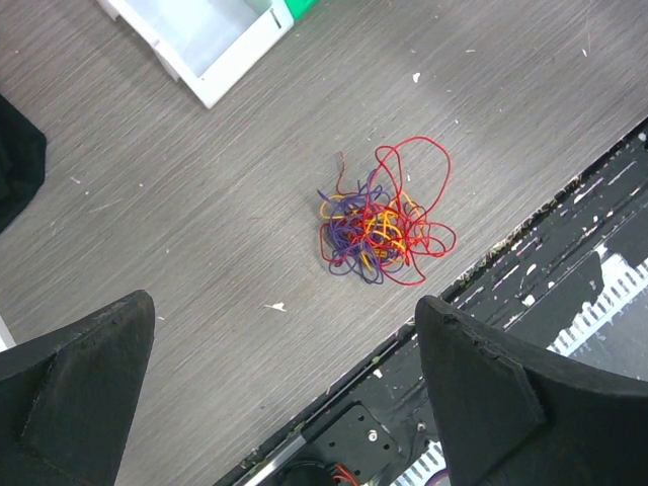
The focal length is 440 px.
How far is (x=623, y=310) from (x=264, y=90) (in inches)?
17.61

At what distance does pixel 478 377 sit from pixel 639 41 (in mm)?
556

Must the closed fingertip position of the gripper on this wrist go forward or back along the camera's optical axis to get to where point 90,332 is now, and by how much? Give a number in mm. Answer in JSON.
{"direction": "back", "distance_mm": 51}

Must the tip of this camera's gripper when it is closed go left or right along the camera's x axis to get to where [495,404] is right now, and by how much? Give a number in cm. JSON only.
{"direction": "right", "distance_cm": 5.0}

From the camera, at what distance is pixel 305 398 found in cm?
45.6

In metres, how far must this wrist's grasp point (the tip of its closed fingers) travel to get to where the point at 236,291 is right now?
0.311

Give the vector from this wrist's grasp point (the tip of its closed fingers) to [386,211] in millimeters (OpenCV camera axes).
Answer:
(72, -49, 269)

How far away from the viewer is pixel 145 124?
43.8 cm

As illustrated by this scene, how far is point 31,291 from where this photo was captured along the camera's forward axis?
42.5 cm

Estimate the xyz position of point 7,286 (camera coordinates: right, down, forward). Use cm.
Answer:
(-32.5, 4.4, 42.2)

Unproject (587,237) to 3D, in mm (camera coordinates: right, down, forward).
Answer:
(282, -6, 490)

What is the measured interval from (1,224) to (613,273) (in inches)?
25.11

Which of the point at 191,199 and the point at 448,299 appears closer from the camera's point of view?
the point at 191,199

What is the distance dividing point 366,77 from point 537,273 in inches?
10.88

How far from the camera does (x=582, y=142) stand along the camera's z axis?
1.603 feet

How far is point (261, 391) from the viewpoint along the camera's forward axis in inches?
17.77

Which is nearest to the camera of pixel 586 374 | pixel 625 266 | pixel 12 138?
pixel 586 374

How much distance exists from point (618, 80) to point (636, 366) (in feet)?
1.008

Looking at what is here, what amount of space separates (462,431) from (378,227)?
1.051ft

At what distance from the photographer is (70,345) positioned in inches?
3.51

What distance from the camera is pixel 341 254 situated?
45.1 centimetres

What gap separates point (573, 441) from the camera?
0.225 ft

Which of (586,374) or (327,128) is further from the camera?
(327,128)

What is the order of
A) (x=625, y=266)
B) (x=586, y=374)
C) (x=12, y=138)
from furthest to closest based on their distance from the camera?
1. (x=625, y=266)
2. (x=12, y=138)
3. (x=586, y=374)

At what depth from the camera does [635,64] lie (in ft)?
1.625

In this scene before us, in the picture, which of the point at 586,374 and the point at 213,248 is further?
the point at 213,248

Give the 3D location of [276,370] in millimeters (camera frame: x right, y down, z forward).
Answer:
(-50, 132, 453)
